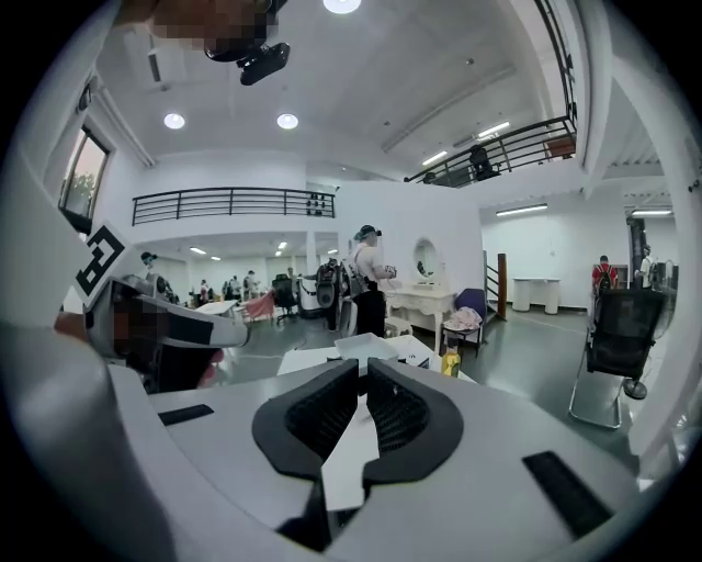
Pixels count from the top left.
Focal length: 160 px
<question>Can you tell how much farther the camera is from point (250, 349) than from the pan at (368, 349), in feet?</question>
<answer>Point (250, 349) is 6.1 ft farther back.</answer>
<question>camera to point (204, 256) distance pls
Give it in feet.</question>
<answer>Looks like 17.8 ft.</answer>
<question>depth check: point (363, 139) vs point (430, 239), which is farther</question>
<answer>It's point (363, 139).</answer>
<question>Point (489, 299): less than 5.1 ft from camera? Yes or no?</question>
<answer>No</answer>
<question>I want to know how far point (362, 356) is from the camera. Give it in feet.</question>
<answer>The depth is 1.8 ft.</answer>
